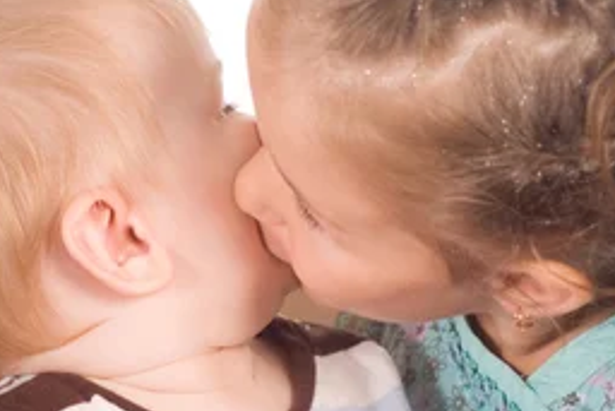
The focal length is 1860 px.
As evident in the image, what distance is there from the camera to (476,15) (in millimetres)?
761

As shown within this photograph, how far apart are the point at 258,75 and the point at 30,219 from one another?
0.12 meters

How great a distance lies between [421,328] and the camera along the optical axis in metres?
1.00

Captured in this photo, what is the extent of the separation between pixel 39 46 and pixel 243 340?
0.17 meters

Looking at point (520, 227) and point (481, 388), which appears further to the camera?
point (481, 388)

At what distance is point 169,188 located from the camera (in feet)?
2.84

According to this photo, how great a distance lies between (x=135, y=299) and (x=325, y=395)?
120mm

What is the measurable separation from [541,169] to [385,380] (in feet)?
0.73

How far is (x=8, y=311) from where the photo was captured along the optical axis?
2.78 ft

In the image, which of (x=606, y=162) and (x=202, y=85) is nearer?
(x=606, y=162)

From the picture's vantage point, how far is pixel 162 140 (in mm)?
865

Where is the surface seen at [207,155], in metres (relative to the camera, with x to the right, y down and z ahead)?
(-0.05, -0.02, 0.88)

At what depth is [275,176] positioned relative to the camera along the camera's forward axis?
85cm

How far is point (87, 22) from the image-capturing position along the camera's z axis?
856mm

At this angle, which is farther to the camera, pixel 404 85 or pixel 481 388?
pixel 481 388

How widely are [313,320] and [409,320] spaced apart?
0.27 metres

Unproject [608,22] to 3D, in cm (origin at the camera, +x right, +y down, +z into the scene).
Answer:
(12, -7, 76)

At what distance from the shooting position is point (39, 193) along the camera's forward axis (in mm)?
833

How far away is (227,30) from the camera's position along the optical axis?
2.49 meters

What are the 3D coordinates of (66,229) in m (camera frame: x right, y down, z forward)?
(-0.11, 0.01, 0.83)

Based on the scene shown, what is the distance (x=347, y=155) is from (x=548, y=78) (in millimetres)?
97
